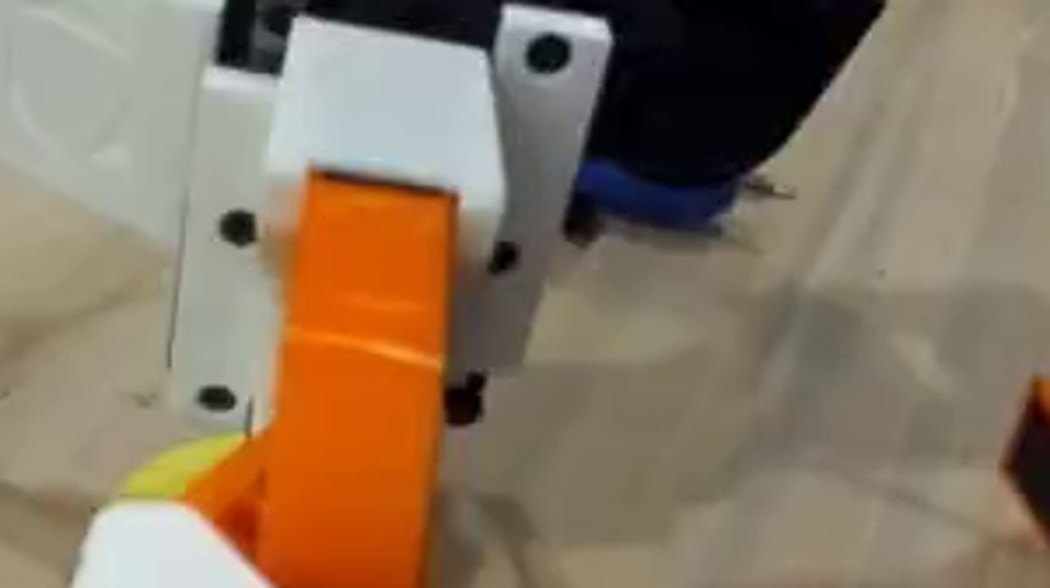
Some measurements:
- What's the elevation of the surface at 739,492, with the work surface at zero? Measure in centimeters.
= 0
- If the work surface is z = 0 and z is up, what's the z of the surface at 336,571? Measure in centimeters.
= 18
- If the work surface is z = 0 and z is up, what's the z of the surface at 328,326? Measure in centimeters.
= 20
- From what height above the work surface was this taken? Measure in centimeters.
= 28
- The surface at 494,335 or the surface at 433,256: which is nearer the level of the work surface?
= surface at 494,335
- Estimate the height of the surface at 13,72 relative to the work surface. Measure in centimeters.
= 17
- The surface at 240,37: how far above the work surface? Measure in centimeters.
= 19
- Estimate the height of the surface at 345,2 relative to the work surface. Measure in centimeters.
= 20
